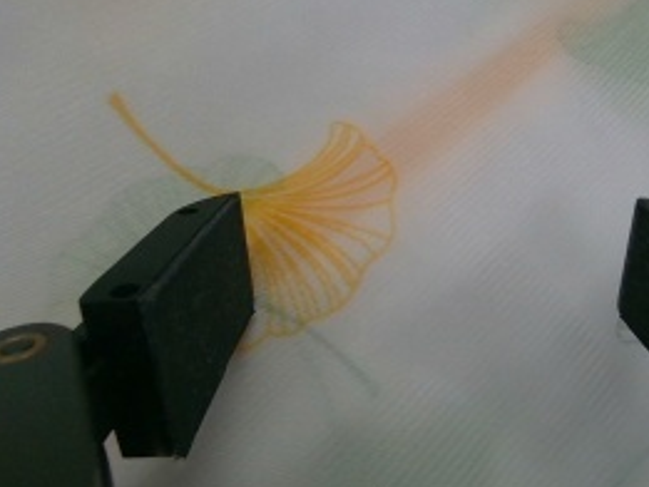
sensor-to-spot at (50,204) distance	12.7 centimetres
farther from camera (the spot at (277,269) vs the spot at (103,36))	the spot at (103,36)
the spot at (446,398) camera distance	11.1 centimetres
the spot at (386,145) depth	13.5 centimetres
viewer distance to the spot at (1,38)	14.5 centimetres
